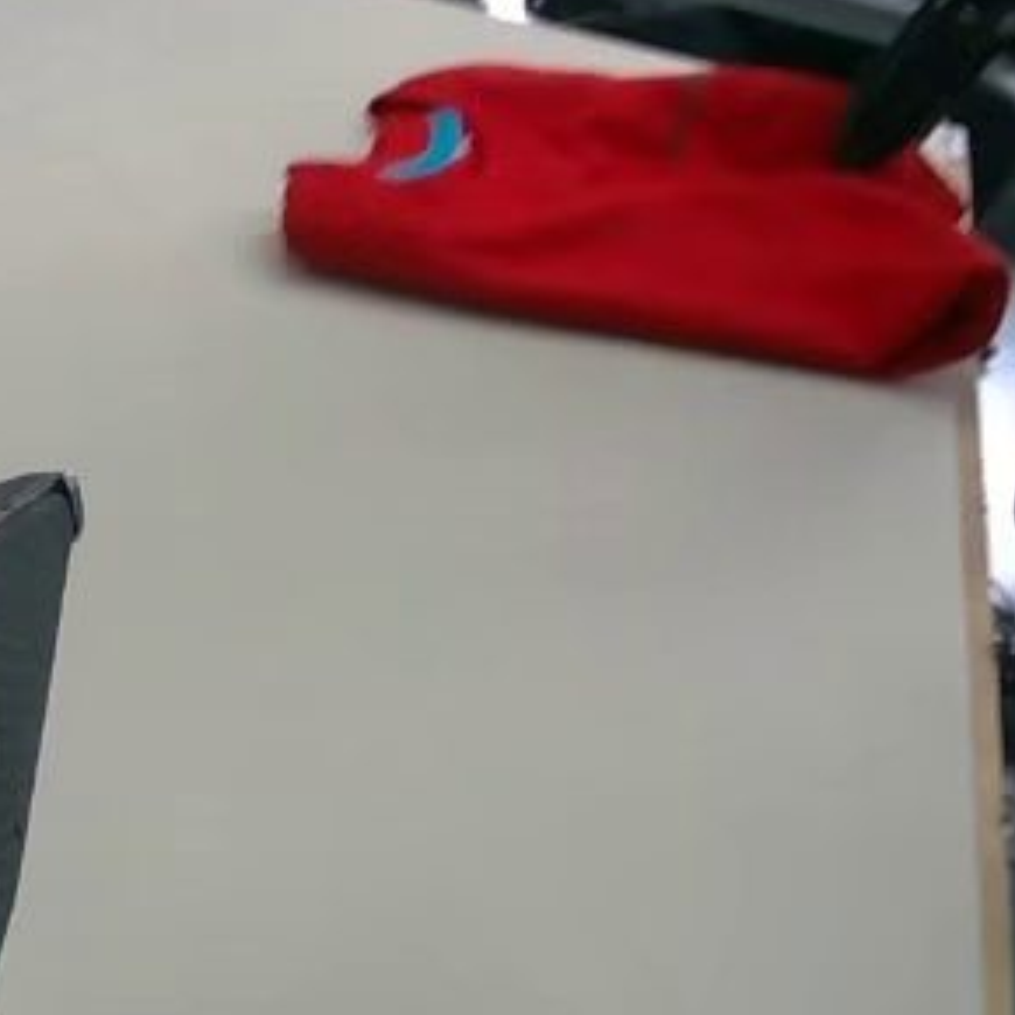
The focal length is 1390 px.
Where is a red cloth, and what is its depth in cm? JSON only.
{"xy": [666, 208], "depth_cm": 44.9}
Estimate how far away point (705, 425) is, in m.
0.367
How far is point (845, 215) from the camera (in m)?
0.460
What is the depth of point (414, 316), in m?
0.389
